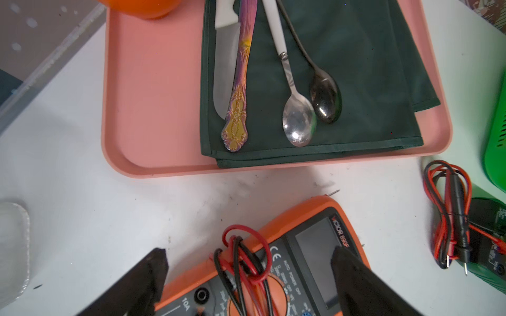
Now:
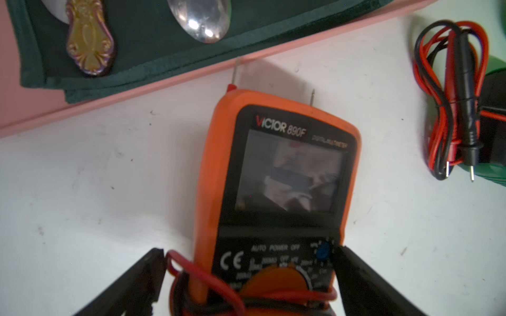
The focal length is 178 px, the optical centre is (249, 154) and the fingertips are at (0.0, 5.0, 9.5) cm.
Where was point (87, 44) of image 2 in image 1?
[233, 134]
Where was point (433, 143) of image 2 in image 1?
[437, 239]
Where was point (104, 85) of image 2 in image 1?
[236, 159]
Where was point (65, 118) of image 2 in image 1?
[211, 173]
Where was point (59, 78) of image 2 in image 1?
[216, 151]
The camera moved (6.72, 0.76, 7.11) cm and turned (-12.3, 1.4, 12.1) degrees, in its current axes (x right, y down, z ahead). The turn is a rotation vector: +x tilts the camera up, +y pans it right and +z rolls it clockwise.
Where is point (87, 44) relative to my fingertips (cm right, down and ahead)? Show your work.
Same point in image 1: (233, 134)
Lens distortion: small
With the camera's turn undone = (233, 134) rotated by (12.3, -1.4, -12.1) degrees = (220, 98)
Parallax in x = 220 - 87 = 133 px
Pixels from centre = 220 - 249 = -29 px
Depth = (focal length × move right - pixels from centre × move ahead) / parallax = (178 × 6.72 - (-29) × 7.11) / 133 = (1196.16 - (-206.19)) / 133 = 1402.35 / 133 = 10.5 cm
Right of the camera ≈ -9.6 cm
Down from the camera ≈ -6.1 cm
From the fingertips = (right, down, depth) - fingertips = (-9.6, -6.1, 10.5) - (0.0, 5.0, 9.5) = (-9.6, -11.1, 1.0) cm
Between the fingers? no
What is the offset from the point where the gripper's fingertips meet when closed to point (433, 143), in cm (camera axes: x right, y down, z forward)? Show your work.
Same point in image 1: (437, 239)
Lens distortion: small, but non-square pixels can throw off triangulation
Depth ≈ 13.6 cm
Right of the camera = (x - centre x) × depth / focal length = (433 - 249) × 13.6 / 178 = 14.1 cm
Down from the camera = (y - centre y) × depth / focal length = (143 - 154) × 13.6 / 178 = -0.8 cm
From the fingertips = (right, down, depth) - fingertips = (14.1, -0.8, 13.6) - (0.0, 5.0, 9.5) = (14.1, -5.8, 4.1) cm
Between the fingers? no
